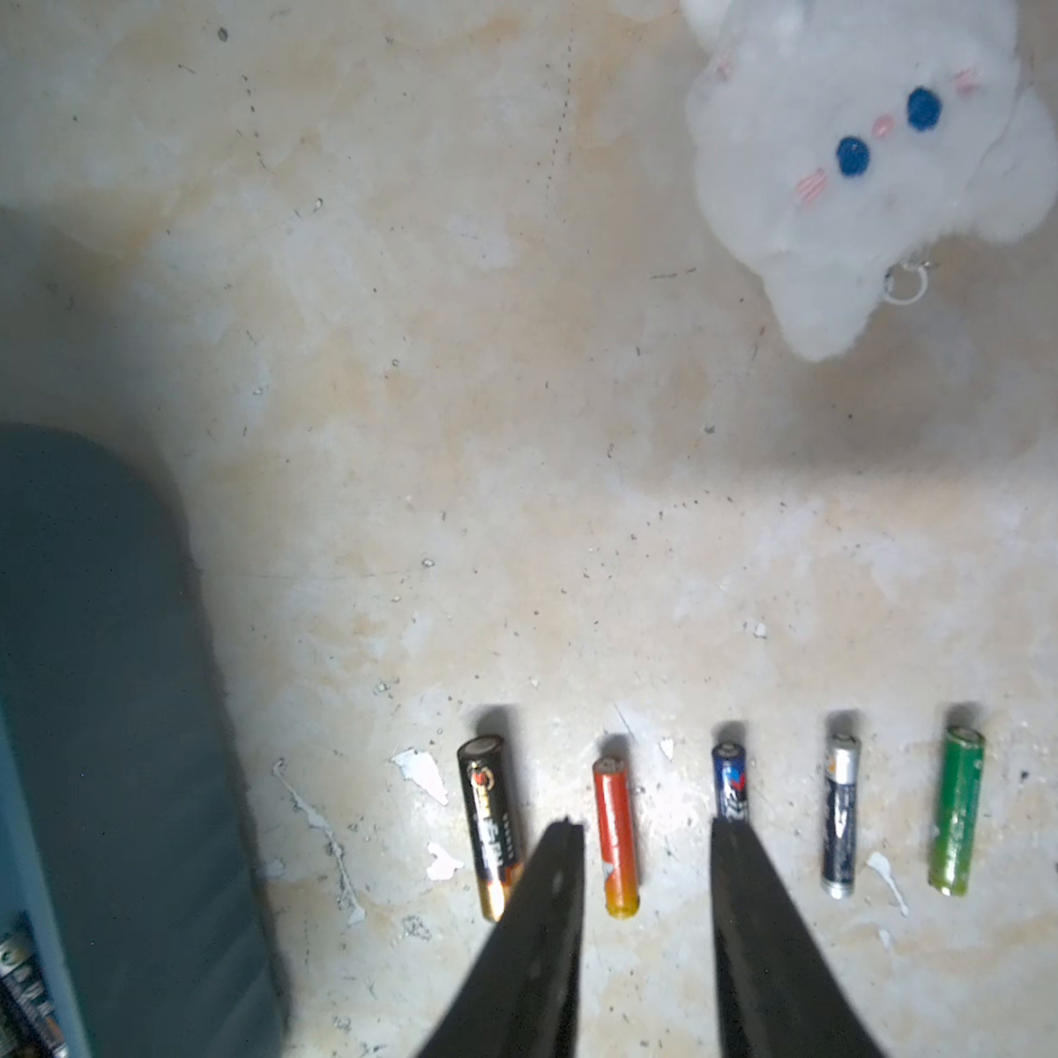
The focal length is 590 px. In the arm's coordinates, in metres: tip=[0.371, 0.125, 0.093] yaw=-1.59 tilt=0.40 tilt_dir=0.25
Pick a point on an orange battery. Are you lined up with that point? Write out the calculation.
Orange battery: pixel (612, 780)
Where the gripper would land: (665, 683)
Offset right in the image ~ -0.015 m
Offset up in the image ~ -0.025 m
Image right, in the arm's axes = (cos(yaw), sin(yaw)) = (cos(-1.59), sin(-1.59)) = (-0.019, -1.000)
Image up, in the arm's axes = (-sin(yaw), cos(yaw)) = (1.000, -0.019)
Move = offset right * image right + offset up * image up = -0.015 * (-0.019, -1.000) + (-0.025) * (1.000, -0.019) = (-0.025, 0.015) m
Target = tip + move = (0.371, 0.125) + (-0.025, 0.015) = (0.346, 0.140) m
Distance to move = sqrt((-0.025)**2 + 0.015**2) = 0.029 m
Lined up (within 0.02 m)? 0.029 >= 0.02, so no
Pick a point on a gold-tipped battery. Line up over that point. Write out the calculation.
Gold-tipped battery: pixel (488, 799)
Where the gripper would land: (665, 683)
Offset right in the image ~ -0.049 m
Offset up in the image ~ -0.031 m
Image right, in the arm's axes = (cos(yaw), sin(yaw)) = (cos(-1.59), sin(-1.59)) = (-0.019, -1.000)
Image up, in the arm's axes = (-sin(yaw), cos(yaw)) = (1.000, -0.019)
Move = offset right * image right + offset up * image up = -0.049 * (-0.019, -1.000) + (-0.031) * (1.000, -0.019) = (-0.030, 0.050) m
Target = tip + move = (0.371, 0.125) + (-0.030, 0.050) = (0.341, 0.175) m
Distance to move = sqrt((-0.030)**2 + 0.050**2) = 0.058 m
Lined up already (within 0.02 m)? 0.058 >= 0.02, so no
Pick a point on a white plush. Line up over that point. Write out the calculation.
White plush: pixel (817, 68)
Where the gripper would land: (665, 683)
Offset right in the image ~ 0.029 m
Offset up in the image ~ 0.133 m
Image right, in the arm's axes = (cos(yaw), sin(yaw)) = (cos(-1.59), sin(-1.59)) = (-0.019, -1.000)
Image up, in the arm's axes = (-sin(yaw), cos(yaw)) = (1.000, -0.019)
Move = offset right * image right + offset up * image up = 0.029 * (-0.019, -1.000) + 0.133 * (1.000, -0.019) = (0.132, -0.032) m
Target = tip + move = (0.371, 0.125) + (0.132, -0.032) = (0.503, 0.093) m
Distance to move = sqrt(0.132**2 + (-0.032)**2) = 0.136 m
Lined up already (within 0.02 m)? 0.136 >= 0.02, so no
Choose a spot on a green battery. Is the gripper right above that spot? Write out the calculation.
Green battery: pixel (964, 743)
Where the gripper would land: (665, 683)
Offset right in the image ~ 0.081 m
Offset up in the image ~ -0.010 m
Image right, in the arm's axes = (cos(yaw), sin(yaw)) = (cos(-1.59), sin(-1.59)) = (-0.019, -1.000)
Image up, in the arm's axes = (-sin(yaw), cos(yaw)) = (1.000, -0.019)
Move = offset right * image right + offset up * image up = 0.081 * (-0.019, -1.000) + (-0.010) * (1.000, -0.019) = (-0.012, -0.081) m
Target = tip + move = (0.371, 0.125) + (-0.012, -0.081) = (0.359, 0.044) m
Distance to move = sqrt((-0.012)**2 + (-0.081)**2) = 0.082 m
Lined up (within 0.02 m)? 0.082 >= 0.02, so no
